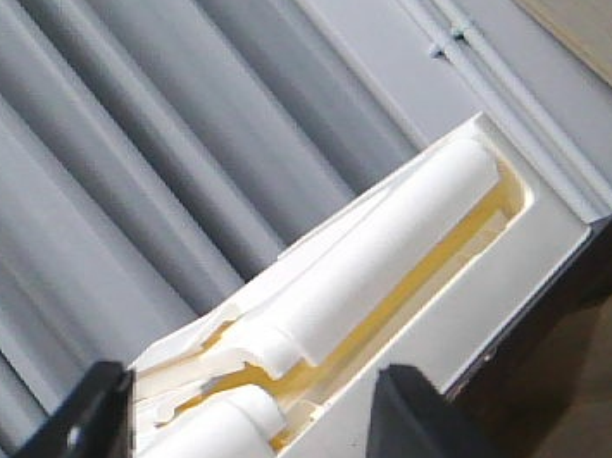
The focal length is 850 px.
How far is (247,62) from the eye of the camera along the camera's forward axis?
1.02m

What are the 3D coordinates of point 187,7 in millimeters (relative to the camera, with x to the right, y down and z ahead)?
(-139, -259, 977)

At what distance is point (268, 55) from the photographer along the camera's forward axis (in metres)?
1.03

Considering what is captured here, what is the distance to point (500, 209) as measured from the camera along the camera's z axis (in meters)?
0.38

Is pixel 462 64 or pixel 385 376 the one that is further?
pixel 462 64

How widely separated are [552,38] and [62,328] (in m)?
0.80

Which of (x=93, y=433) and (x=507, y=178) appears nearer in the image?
(x=93, y=433)

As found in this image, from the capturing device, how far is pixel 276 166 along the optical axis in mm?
994

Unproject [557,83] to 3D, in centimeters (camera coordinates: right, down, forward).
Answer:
(34.5, -20.2, 119.1)

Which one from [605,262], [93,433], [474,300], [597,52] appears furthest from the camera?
[597,52]

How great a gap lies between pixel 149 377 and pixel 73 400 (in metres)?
0.34

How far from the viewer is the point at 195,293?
884 mm

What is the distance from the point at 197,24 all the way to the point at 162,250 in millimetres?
281

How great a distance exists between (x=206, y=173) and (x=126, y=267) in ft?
0.50

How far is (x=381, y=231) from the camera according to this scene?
35.2cm

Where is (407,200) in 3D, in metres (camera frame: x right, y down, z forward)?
(0.043, -0.012, 0.363)

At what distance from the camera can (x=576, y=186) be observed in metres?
1.11

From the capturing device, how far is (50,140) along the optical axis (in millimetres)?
872

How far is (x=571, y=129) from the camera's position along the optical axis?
3.841 feet

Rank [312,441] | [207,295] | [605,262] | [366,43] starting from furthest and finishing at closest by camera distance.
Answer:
[366,43] > [207,295] > [605,262] > [312,441]

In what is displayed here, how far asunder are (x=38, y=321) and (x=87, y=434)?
2.476 ft

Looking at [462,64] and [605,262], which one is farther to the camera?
[462,64]

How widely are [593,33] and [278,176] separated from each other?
21.12 inches
